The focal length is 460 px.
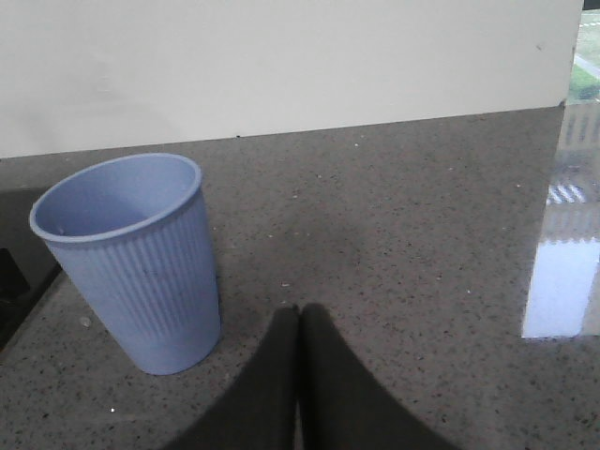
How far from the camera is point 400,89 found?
1.630 feet

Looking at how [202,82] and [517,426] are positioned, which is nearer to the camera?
[517,426]

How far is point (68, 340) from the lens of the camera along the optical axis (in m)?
0.297

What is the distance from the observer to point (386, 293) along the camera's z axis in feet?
0.968

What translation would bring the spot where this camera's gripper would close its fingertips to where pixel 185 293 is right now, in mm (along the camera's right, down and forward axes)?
(-61, 8, 117)

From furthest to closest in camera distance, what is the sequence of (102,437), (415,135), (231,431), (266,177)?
(415,135)
(266,177)
(102,437)
(231,431)

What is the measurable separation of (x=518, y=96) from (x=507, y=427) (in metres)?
0.382

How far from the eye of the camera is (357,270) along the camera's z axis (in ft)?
1.043

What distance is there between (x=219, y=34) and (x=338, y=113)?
151mm

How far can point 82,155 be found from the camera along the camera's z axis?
0.548 meters

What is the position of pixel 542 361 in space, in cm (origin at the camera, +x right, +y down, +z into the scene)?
(12.4, 7.6, 24.1)

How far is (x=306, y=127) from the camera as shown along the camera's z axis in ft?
1.735

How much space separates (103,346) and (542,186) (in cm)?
34.8

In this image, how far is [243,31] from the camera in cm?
47.5

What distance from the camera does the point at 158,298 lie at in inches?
8.88

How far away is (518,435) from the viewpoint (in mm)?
210

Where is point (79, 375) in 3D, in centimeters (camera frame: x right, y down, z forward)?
(-13.2, 9.4, 27.3)

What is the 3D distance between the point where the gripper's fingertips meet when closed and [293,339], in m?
0.025

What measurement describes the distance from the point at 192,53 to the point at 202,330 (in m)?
0.336

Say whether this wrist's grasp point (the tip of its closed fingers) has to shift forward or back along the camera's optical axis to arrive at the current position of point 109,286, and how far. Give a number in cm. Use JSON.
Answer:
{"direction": "forward", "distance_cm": 9.6}

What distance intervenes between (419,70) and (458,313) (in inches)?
11.76

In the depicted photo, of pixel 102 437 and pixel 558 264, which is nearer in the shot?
pixel 102 437

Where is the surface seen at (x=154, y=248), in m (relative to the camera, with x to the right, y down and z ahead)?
(-0.068, 0.015, 0.208)

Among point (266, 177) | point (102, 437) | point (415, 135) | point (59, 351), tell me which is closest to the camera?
point (102, 437)

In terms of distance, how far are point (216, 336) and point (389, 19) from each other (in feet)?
1.153

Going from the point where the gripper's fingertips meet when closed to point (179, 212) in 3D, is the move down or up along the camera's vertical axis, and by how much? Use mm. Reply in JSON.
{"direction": "up", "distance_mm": 33}

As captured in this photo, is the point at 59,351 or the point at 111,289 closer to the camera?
the point at 111,289
